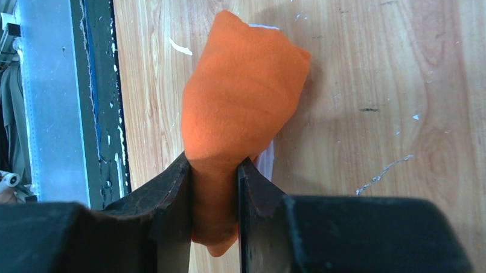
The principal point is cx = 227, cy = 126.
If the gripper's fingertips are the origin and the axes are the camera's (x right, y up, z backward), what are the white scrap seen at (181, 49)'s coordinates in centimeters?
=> (-3.0, 7.9, -5.4)
